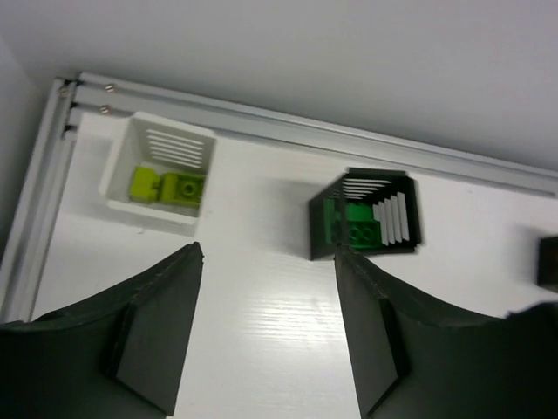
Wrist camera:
Operator: State whether the fingertips appear to the right or left of the white bin at 163,144 in the image.
Robot: Right.
Operator: Assuming the fingertips can cover 10 centimetres in a straight line, is the yellow-green lego at 180,188 too far for them to reach? (yes/no)
Robot: Yes.
